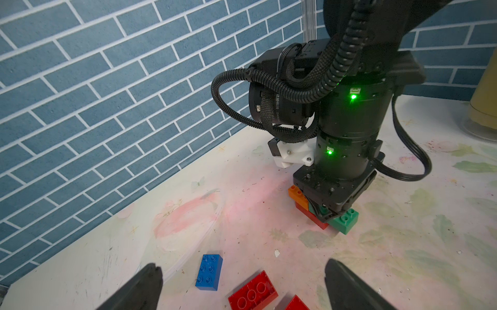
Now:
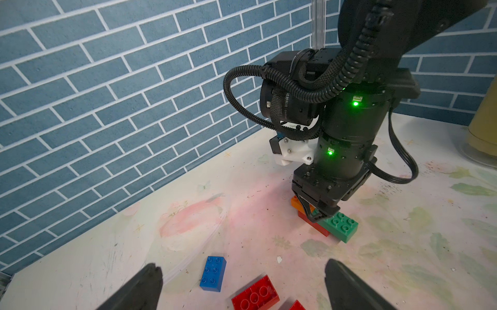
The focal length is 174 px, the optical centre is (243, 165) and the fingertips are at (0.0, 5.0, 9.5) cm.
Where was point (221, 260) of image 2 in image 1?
[216, 258]
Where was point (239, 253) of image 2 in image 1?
[235, 249]
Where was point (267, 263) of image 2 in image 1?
[265, 257]
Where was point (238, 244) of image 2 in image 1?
[234, 240]
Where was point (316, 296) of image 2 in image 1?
[317, 289]
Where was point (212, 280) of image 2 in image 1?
[207, 280]
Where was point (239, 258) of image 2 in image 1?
[235, 254]
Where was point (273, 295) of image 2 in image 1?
[271, 291]
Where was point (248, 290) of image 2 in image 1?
[245, 287]
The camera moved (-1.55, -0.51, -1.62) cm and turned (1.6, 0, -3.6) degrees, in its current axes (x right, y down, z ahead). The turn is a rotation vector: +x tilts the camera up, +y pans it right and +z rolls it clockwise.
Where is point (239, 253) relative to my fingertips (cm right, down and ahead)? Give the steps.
Same point in image 1: (235, 249)
Lens distortion: small, but non-square pixels can throw off triangulation
Estimated depth ≈ 33.3 cm
Right of the camera ≈ -0.6 cm
Down from the camera ≈ 15.6 cm
From the fingertips = (right, down, depth) − fingertips = (-0.6, 15.6, 33.3) − (0.0, 5.0, 9.5) = (-0.6, 10.6, 23.8) cm
If I closed now, would that point be between the fingertips? no
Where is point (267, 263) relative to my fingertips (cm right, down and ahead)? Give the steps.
Same point in image 1: (265, 257)
Lens distortion: small
With the camera's turn undone = (265, 257) rotated by (-1.6, 0, 3.6) degrees = (259, 265)
Disparity in x = 259 − 267 = -8 px, too small to triangulate
Estimated depth ≈ 30.6 cm
Right of the camera ≈ 4.4 cm
Down from the camera ≈ 16.0 cm
From the fingertips = (right, down, depth) − fingertips = (4.4, 16.0, 30.6) − (0.0, 5.0, 9.5) = (4.4, 11.0, 21.1) cm
If I closed now, would that point be between the fingertips? no
